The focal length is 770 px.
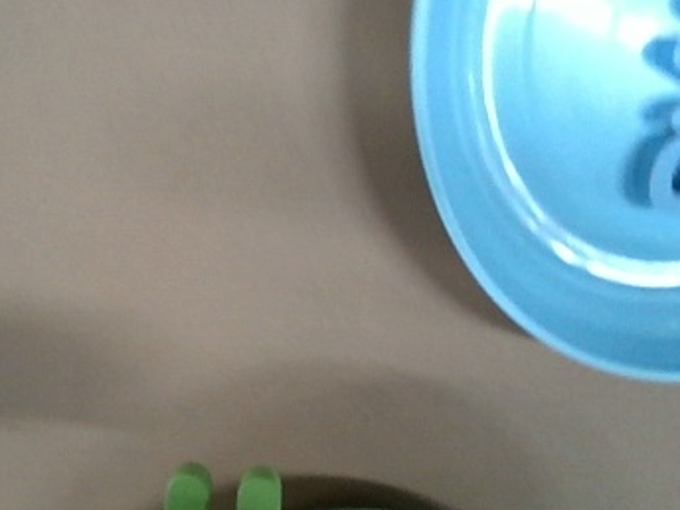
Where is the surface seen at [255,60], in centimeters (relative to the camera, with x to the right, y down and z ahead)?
(-2.3, -5.2, 20.6)

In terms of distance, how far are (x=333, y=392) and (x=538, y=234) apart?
7.9cm

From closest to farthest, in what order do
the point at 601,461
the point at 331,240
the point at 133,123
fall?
the point at 133,123 < the point at 331,240 < the point at 601,461

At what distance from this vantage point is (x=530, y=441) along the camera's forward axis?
267mm

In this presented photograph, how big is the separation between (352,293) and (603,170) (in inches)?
3.22

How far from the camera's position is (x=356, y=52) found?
212mm

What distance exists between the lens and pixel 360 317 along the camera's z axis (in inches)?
9.34

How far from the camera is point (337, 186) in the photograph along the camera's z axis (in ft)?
0.73

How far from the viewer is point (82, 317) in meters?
0.22

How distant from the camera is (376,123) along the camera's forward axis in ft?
0.72

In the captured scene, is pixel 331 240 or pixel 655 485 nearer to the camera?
pixel 331 240

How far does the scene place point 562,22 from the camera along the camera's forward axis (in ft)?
0.71

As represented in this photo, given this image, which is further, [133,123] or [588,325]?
[588,325]

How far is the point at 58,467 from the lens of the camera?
230 mm

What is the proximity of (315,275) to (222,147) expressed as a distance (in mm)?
47

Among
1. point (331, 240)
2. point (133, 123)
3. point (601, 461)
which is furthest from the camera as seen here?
point (601, 461)

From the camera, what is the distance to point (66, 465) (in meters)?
0.23

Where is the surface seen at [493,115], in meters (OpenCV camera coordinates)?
(0.042, -0.038, 0.218)

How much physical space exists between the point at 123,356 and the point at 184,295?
27 millimetres

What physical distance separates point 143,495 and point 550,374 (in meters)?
0.14

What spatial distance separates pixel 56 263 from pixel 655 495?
8.96 inches

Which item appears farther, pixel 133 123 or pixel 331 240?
pixel 331 240

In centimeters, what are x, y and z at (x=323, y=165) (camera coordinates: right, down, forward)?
(-0.5, -2.5, 22.0)
